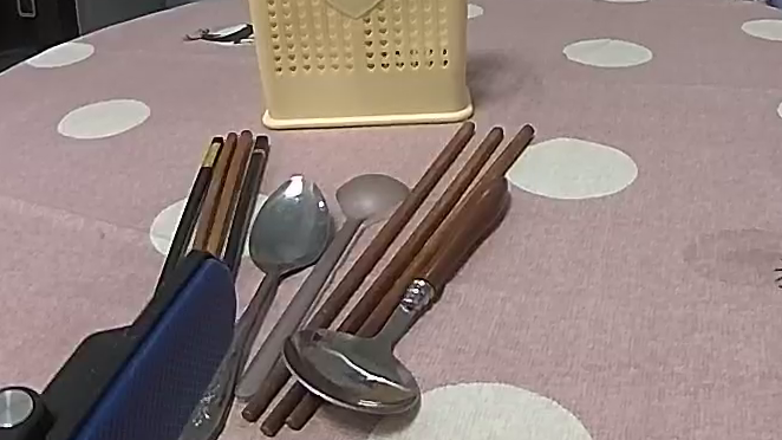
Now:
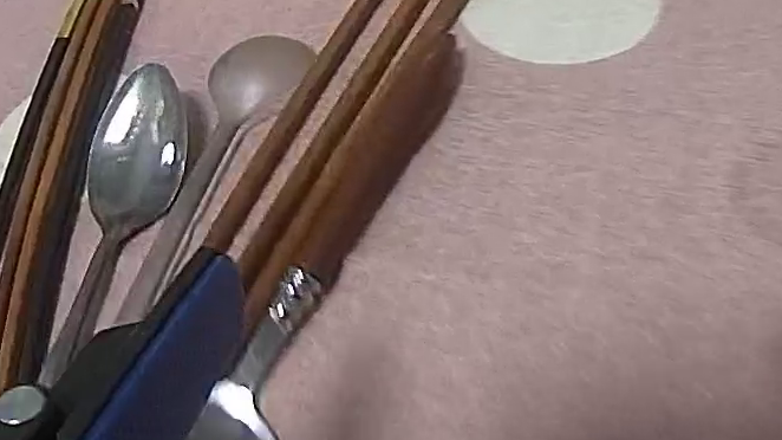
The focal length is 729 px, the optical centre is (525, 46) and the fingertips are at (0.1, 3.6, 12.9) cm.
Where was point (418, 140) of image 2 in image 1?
[484, 234]
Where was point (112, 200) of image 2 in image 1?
[273, 255]
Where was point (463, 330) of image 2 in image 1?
[524, 319]
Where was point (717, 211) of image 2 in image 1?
[677, 266]
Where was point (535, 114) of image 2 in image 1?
[559, 223]
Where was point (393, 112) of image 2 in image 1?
[468, 218]
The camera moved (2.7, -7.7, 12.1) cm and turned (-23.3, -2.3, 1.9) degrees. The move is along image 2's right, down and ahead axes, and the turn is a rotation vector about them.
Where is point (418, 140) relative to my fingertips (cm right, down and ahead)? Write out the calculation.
Same point in image 1: (484, 234)
Lens distortion: small
Corrected for the turn = (484, 234) rotated by (23.3, 2.3, -1.9) degrees = (515, -67)
Shift in y = -67 - 140 = -207 px
Pixels from centre = -67 - 46 = -113 px
Depth = (focal length * move down - pixels from centre * move ahead) / shift = (729 * (-7.7) - (-113) * 12.1) / (-207) = (-5613.3 - (-1367.3)) / (-207) = -4246 / (-207) = 20.5 cm
Right of the camera = (x - centre x) * depth / focal length = (418 - 525) * 20.5 / 729 = -3.0 cm
Down from the camera = (y - centre y) * depth / focal length = (140 - 46) * 20.5 / 729 = 2.6 cm
From the fingertips = (right, down, depth) - fingertips = (-3.0, 2.6, 20.5) - (0.1, 3.6, 12.9) = (-3.1, -1.0, 7.6) cm
If I closed now, would that point be between the fingertips? no
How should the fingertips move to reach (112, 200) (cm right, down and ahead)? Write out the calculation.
Same point in image 1: (273, 255)
Lens distortion: significant, but it mostly cancels in the depth
Corrected for the turn = (273, 255) rotated by (23.3, 2.3, -1.9) degrees = (315, -41)
Shift in y = -41 - 200 = -241 px
Pixels from centre = -41 - 46 = -87 px
Depth = (focal length * move down - pixels from centre * move ahead) / shift = (729 * (-7.7) - (-87) * 12.1) / (-241) = (-5613.3 - (-1052.7)) / (-241) = -4560.6 / (-241) = 18.9 cm
Right of the camera ≈ -12.3 cm
Down from the camera ≈ 4.6 cm
From the fingertips = (right, down, depth) - fingertips = (-12.3, 4.6, 18.9) - (0.1, 3.6, 12.9) = (-12.4, 1.0, 6.0) cm
If I closed now, would that point be between the fingertips? no
